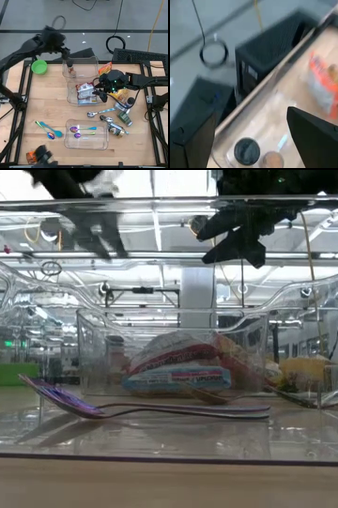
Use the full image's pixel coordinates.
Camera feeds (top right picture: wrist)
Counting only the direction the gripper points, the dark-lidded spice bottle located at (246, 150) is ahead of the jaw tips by 101 mm.
